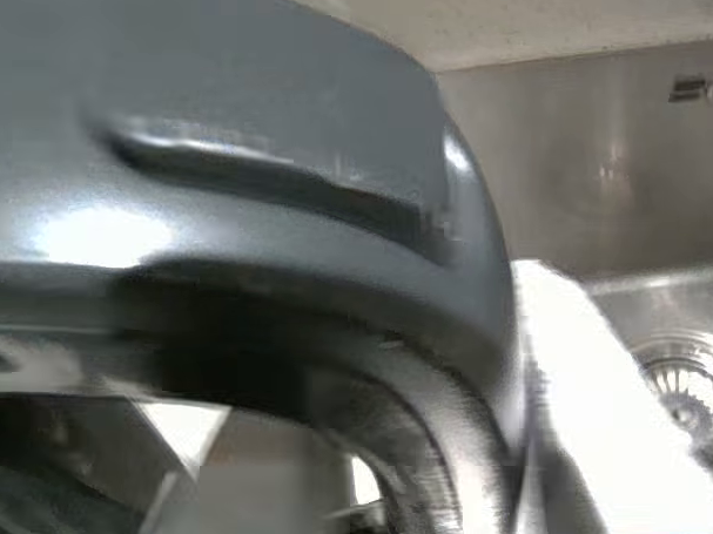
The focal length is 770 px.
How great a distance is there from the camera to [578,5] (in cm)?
40.2

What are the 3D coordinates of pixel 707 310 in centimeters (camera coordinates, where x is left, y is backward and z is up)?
(-24.8, -53.9, -3.1)

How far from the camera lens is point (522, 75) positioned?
39.3 centimetres

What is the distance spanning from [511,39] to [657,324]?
0.25 m

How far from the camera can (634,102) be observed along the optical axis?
42.6 centimetres

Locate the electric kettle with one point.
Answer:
(68, 186)

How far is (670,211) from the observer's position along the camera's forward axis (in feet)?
1.64

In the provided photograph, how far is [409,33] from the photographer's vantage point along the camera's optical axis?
390mm

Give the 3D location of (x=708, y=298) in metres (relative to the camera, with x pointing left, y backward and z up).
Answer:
(-0.251, -0.544, -0.023)

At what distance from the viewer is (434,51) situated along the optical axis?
0.39 metres

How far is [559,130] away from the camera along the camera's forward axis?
1.409ft

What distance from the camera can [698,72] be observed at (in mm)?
414
